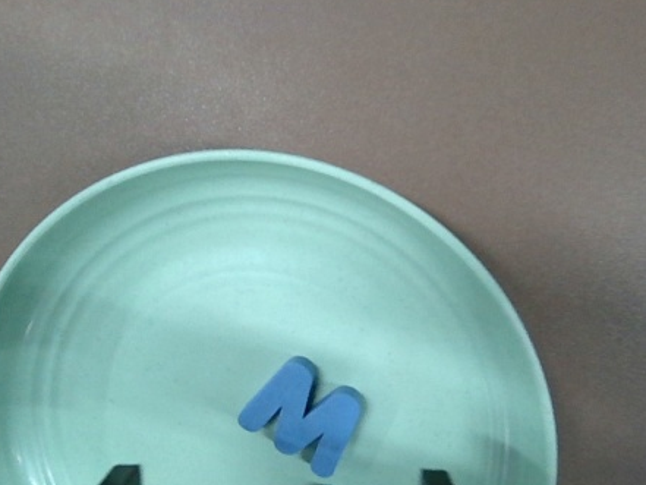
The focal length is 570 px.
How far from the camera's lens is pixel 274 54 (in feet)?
0.64

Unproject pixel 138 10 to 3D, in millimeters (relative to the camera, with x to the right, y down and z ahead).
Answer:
(-63, -79, 200)

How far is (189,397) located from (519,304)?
12.2 cm

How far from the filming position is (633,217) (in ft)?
0.61

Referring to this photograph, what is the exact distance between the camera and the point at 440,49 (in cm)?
19.0

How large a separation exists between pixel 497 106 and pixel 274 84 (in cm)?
7.4

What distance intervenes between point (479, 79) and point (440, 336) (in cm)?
8.5

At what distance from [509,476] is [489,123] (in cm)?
11.7

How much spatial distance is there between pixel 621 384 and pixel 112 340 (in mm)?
181

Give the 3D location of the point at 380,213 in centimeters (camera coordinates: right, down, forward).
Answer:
(1.7, -0.9, 17.6)

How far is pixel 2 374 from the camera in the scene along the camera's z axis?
0.20 metres

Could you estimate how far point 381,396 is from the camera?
0.647ft

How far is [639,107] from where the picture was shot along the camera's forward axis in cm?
18.5

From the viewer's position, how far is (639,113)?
185 mm

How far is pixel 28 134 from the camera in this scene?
208mm

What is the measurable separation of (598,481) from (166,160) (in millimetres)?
183

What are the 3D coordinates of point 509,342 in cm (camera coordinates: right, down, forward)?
(5.6, 3.0, 17.1)

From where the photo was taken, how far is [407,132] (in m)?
0.19
